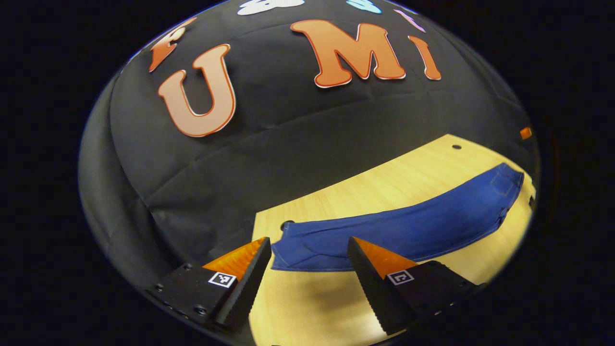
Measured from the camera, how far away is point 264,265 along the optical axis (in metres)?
0.12

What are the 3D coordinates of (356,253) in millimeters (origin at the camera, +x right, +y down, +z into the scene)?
(45, 80, 119)

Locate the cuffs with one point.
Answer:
(293, 250)

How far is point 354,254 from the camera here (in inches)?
4.81

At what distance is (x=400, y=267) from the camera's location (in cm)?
7.6

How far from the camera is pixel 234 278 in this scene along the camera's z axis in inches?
2.54

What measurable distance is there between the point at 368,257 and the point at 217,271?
112mm

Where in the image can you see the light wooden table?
[413,178]

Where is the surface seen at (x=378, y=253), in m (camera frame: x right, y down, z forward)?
(0.060, 0.073, 0.102)

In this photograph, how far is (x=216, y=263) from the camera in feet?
0.27

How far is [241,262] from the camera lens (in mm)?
90

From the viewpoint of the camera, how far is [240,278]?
6.9 cm

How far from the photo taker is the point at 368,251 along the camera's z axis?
0.362 feet
